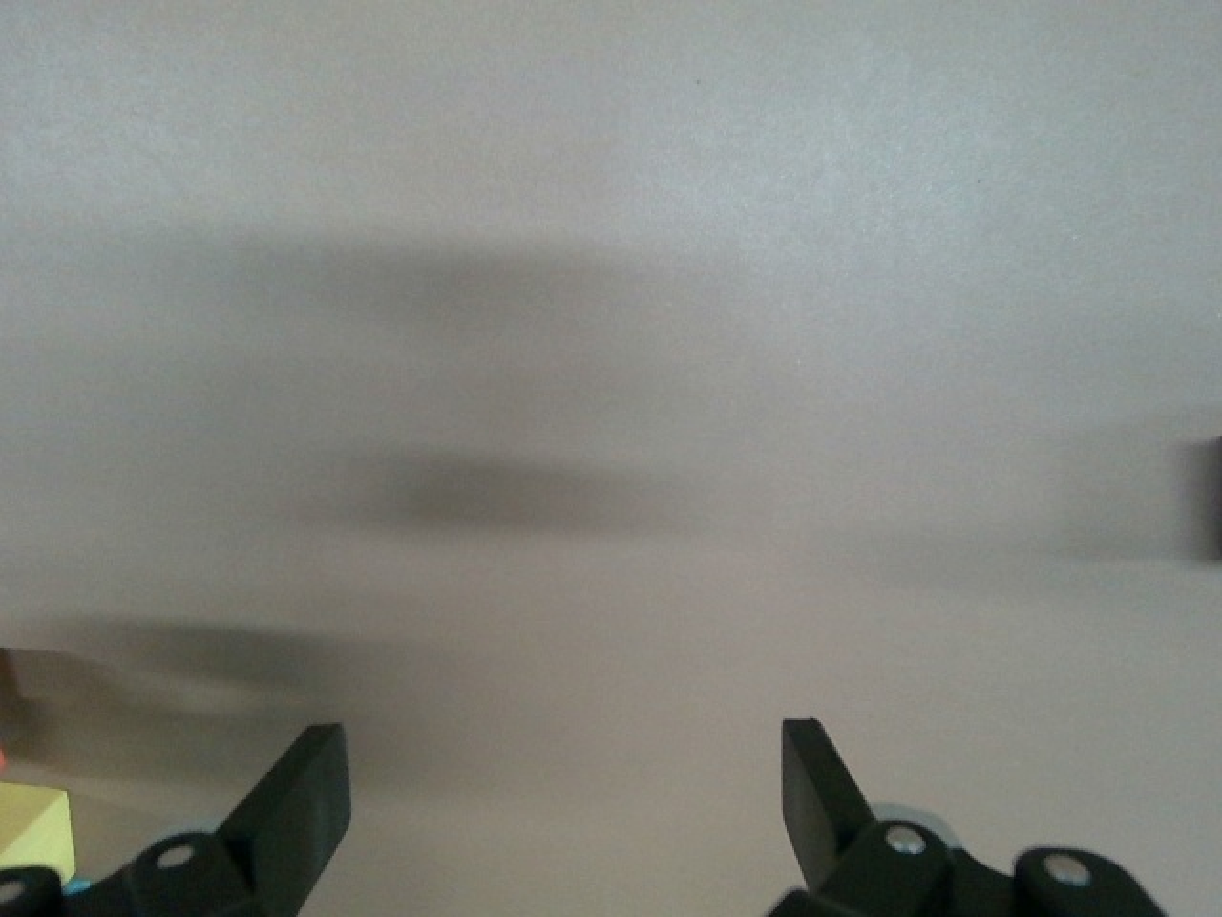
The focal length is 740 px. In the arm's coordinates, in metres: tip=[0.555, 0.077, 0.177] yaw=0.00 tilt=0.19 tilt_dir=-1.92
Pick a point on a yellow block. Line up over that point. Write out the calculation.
Yellow block: pixel (35, 820)
Spot straight below the gripper: (613, 477)
Offset right in the picture ≈ -0.304 m
Offset up in the picture ≈ -0.185 m
Picture right, in the arm's axes = (cos(yaw), sin(yaw)) = (cos(0.00), sin(0.00)) = (1.000, 0.000)
Picture up, in the arm's axes = (-sin(yaw), cos(yaw)) = (0.000, 1.000)
Move = offset right × picture right + offset up × picture up = -0.304 × (1.000, 0.000) + (-0.185) × (0.000, 1.000) = (-0.304, -0.185) m
Target = tip + move = (0.555, 0.077) + (-0.304, -0.185) = (0.251, -0.108) m
Length of the move = √((-0.304)² + (-0.185)²) = 0.356 m
Lined up before the move (within 0.02 m)? 0.356 ≥ 0.02, so no
